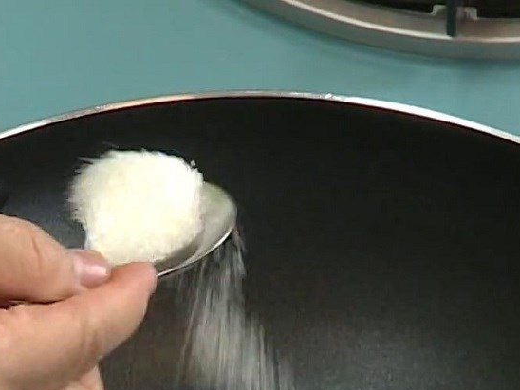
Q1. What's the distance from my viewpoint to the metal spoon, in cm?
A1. About 53.7 cm.

